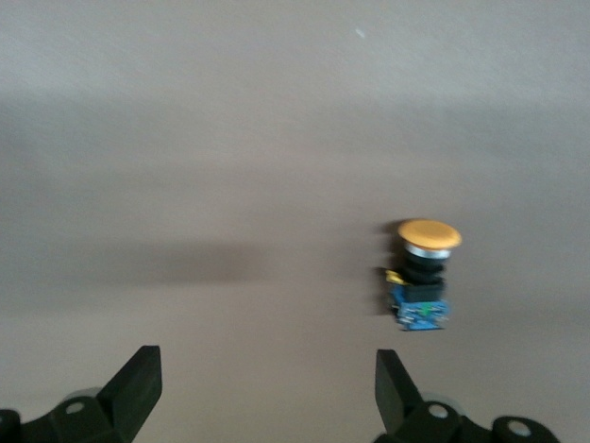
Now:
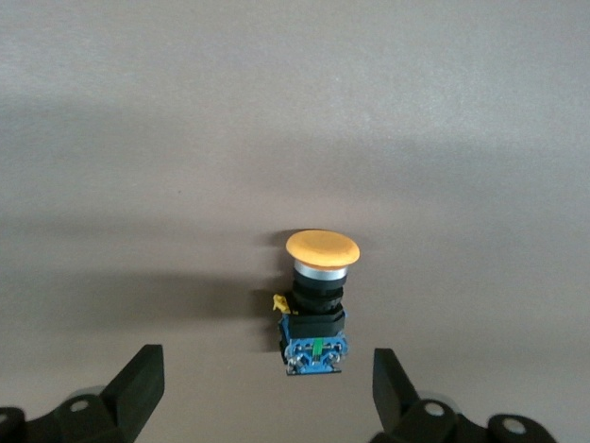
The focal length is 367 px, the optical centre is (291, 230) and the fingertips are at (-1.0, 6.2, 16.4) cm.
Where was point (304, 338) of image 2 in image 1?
[413, 303]
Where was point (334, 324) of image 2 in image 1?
[438, 292]
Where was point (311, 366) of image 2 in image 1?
[420, 323]
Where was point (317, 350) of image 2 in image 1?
[424, 312]
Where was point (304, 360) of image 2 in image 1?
[414, 319]
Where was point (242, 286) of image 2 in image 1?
[360, 264]
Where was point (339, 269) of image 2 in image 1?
[444, 250]
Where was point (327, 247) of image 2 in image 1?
[433, 233]
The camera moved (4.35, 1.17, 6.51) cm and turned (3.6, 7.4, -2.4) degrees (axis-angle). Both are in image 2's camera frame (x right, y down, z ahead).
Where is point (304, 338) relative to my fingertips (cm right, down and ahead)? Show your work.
In image 1: (413, 303)
Lens distortion: small
With the camera's turn undone = (413, 303) rotated by (-3.6, -7.4, 2.4) degrees = (360, 328)
Parallax in x = 360 − 304 = 56 px
Pixels from centre = 360 − 291 = 69 px
Depth = (focal length × move right − pixels from centre × move ahead) / parallax = (367 × 4.35 − 69 × 6.51) / 56 = (1596.45 − 449.19) / 56 = 1147.26 / 56 = 20.5 cm
Right of the camera = (x − centre x) × depth / focal length = (304 − 291) × 20.5 / 367 = 0.7 cm
Down from the camera = (y − centre y) × depth / focal length = (338 − 230) × 20.5 / 367 = 6.0 cm
Offset = (right, down, depth) − fingertips = (0.7, 6.0, 20.5) − (-1.0, 6.2, 16.4) = (1.7, -0.2, 4.1) cm
Is that point where the fingertips would close? no
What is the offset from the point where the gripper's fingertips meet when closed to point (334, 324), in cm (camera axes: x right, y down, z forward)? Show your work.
In image 1: (438, 292)
Lens distortion: small
With the camera's turn undone = (438, 292) rotated by (-3.6, -7.4, 2.4) degrees = (384, 318)
Parallax in x = 384 − 334 = 50 px
Pixels from centre = 384 − 291 = 93 px
Depth = (focal length × move right − pixels from centre × move ahead) / parallax = (367 × 4.35 − 93 × 6.51) / 50 = (1596.45 − 605.43) / 50 = 991.02 / 50 = 19.8 cm
Right of the camera = (x − centre x) × depth / focal length = (334 − 291) × 19.8 / 367 = 2.3 cm
Down from the camera = (y − centre y) × depth / focal length = (324 − 230) × 19.8 / 367 = 5.1 cm
Offset = (right, down, depth) − fingertips = (2.3, 5.1, 19.8) − (-1.0, 6.2, 16.4) = (3.3, -1.1, 3.4) cm
Is that point where the fingertips would close? no
